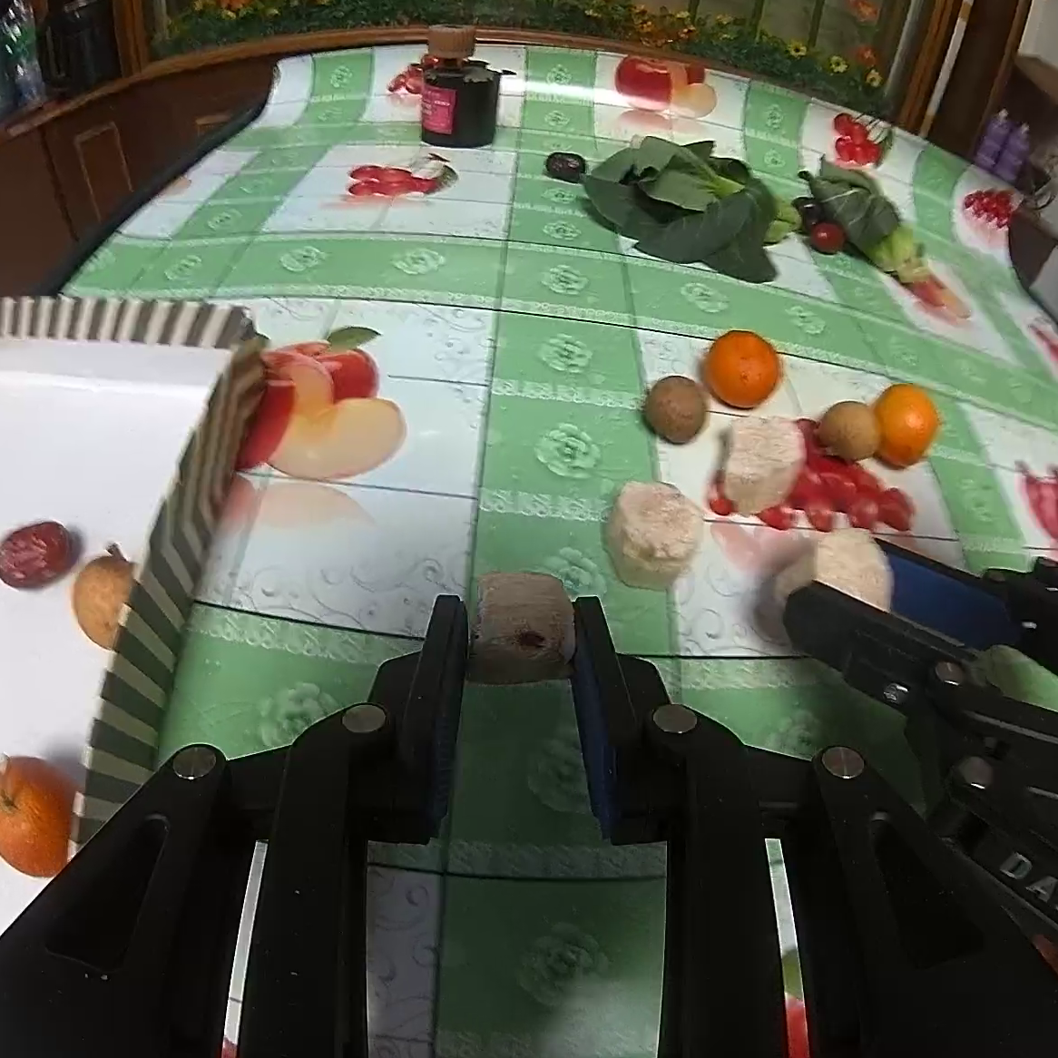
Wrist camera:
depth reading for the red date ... 4.8 inches.
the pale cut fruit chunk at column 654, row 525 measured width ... 1.1 inches.
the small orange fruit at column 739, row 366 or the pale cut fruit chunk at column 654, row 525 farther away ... The small orange fruit.
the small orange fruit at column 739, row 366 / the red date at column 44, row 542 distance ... 9.4 inches.
